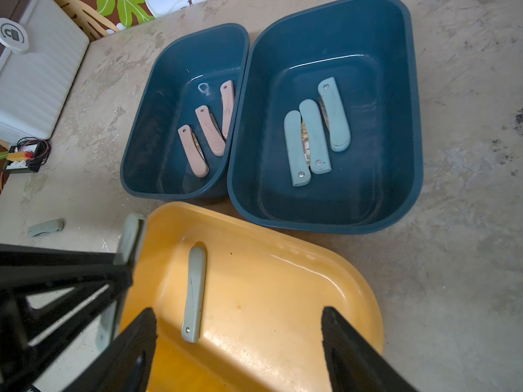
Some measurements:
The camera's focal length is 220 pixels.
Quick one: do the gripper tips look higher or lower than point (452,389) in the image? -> higher
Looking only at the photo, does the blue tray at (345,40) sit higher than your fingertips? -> yes
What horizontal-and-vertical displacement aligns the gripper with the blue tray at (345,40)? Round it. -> 13 centimeters right, then 13 centimeters up
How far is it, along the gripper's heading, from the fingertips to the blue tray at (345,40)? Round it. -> 26 centimeters
